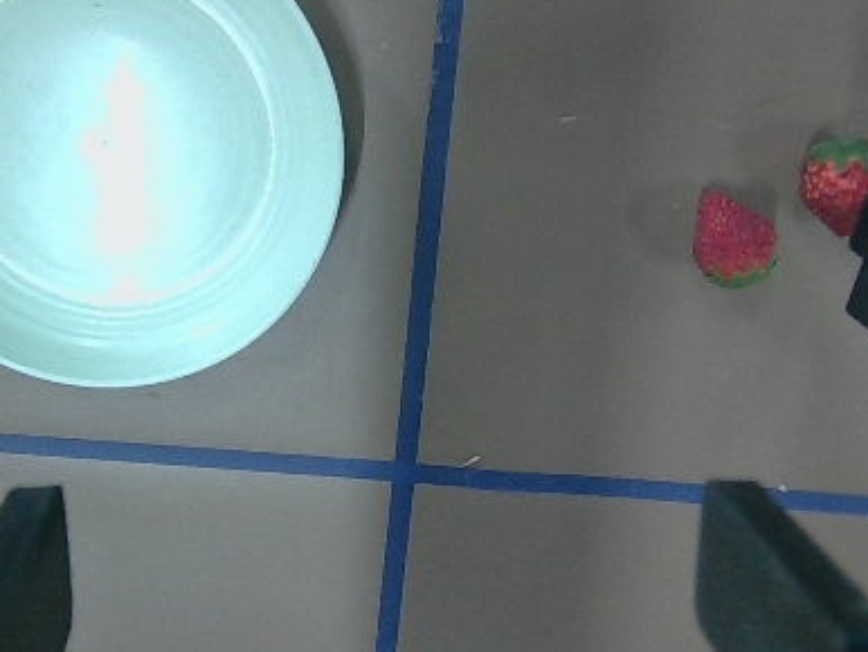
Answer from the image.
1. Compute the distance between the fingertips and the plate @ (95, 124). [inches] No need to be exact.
12
